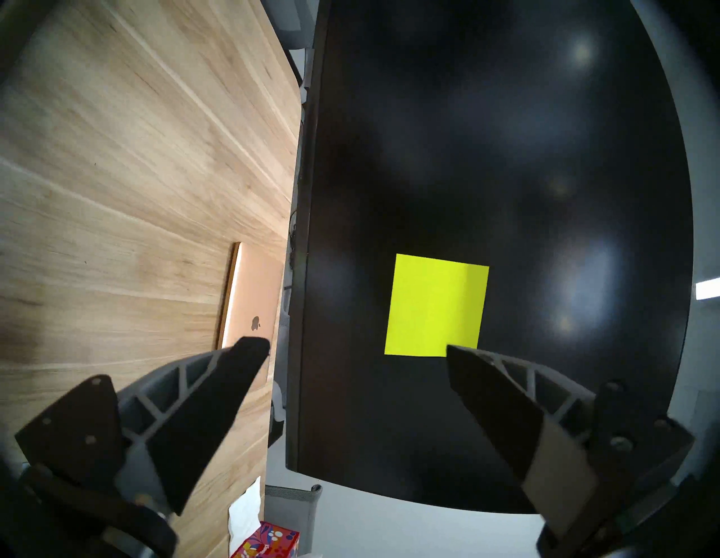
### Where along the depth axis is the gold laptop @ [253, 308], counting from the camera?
0.556 meters

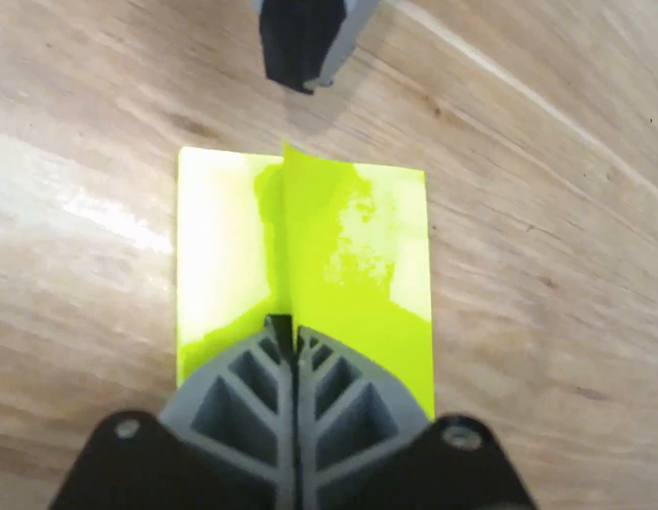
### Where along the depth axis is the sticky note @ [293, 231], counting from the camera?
0.122 meters

